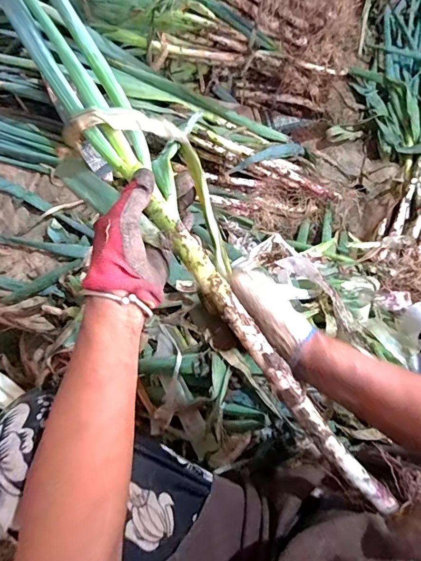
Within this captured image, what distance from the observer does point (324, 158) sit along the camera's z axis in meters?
0.942

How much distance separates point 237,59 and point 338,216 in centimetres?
44.3

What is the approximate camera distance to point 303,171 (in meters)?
0.863

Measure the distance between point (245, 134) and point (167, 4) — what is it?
0.331 meters

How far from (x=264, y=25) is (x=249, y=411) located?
2.587 ft

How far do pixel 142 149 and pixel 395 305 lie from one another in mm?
571

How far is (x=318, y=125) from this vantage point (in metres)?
0.911

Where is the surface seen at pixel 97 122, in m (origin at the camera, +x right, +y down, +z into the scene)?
(-0.109, -0.153, 0.345)

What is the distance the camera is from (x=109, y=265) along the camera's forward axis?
324 millimetres

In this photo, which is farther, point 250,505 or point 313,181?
point 313,181

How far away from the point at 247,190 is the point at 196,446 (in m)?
0.569

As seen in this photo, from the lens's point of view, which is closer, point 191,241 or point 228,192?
point 191,241

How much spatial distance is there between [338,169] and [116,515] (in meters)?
0.877

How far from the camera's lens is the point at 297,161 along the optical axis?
88.2 centimetres

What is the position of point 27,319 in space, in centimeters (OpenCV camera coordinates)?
(-36.5, 7.2, 76.6)

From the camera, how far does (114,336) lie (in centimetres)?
32.4

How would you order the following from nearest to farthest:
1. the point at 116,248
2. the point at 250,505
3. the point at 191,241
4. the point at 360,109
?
1. the point at 116,248
2. the point at 191,241
3. the point at 250,505
4. the point at 360,109

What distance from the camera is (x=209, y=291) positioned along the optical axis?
1.181ft

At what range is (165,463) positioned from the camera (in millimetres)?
402

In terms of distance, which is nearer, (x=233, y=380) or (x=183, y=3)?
(x=233, y=380)

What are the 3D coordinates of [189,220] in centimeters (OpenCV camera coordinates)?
(-2.4, -7.1, 42.8)

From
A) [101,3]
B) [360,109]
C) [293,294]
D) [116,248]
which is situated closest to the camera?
[116,248]

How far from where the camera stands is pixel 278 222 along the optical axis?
0.875 metres
